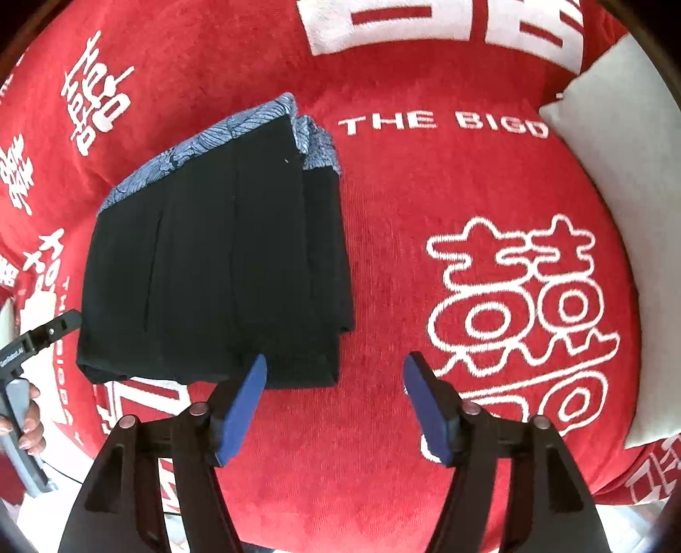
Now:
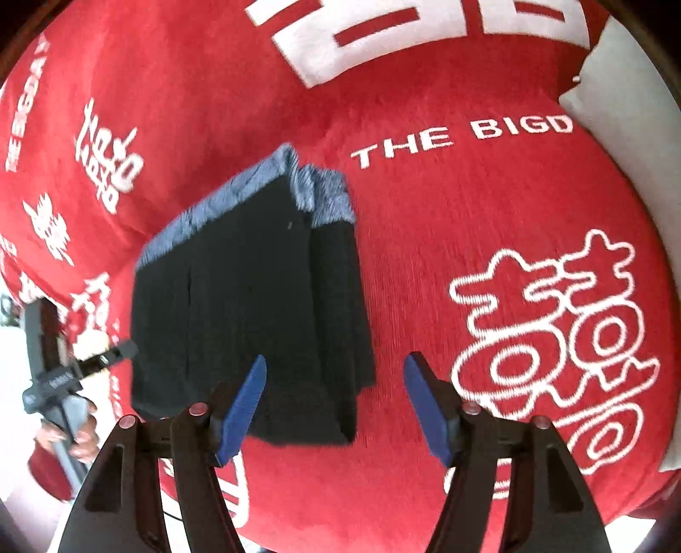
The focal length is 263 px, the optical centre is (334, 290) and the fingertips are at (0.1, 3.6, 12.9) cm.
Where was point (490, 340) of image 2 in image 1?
[465, 294]
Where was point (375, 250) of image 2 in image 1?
[356, 205]
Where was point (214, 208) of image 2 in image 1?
[203, 143]
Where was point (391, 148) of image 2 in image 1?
[379, 121]
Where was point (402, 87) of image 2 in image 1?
[397, 73]
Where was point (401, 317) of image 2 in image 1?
[379, 268]
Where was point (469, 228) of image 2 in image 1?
[447, 196]
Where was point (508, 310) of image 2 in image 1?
[481, 269]
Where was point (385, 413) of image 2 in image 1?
[360, 363]
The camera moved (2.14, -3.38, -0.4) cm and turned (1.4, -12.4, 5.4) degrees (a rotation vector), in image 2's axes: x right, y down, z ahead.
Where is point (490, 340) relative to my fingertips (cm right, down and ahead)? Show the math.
Match in image 1: (465, 294)
Lens distortion: too large to triangulate
Estimated depth ~ 14.0 cm
Right of the camera ~ 9.6 cm
Down from the camera ~ 3.1 cm
Offset = (right, down, depth) - fingertips = (9.6, 3.1, 14.0) - (0.1, 3.6, 12.9) = (9.5, -0.5, 1.1) cm
Between the fingers? no
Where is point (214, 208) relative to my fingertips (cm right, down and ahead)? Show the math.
Match in image 1: (203, 143)
Lens distortion: too large to triangulate
Estimated depth ~ 18.2 cm
Right of the camera ~ -9.3 cm
Down from the camera ~ -6.4 cm
Offset = (right, down, depth) - fingertips = (-9.3, -6.4, 18.2) - (0.1, 3.6, 12.9) = (-9.4, -10.0, 5.3) cm
Between the fingers? no
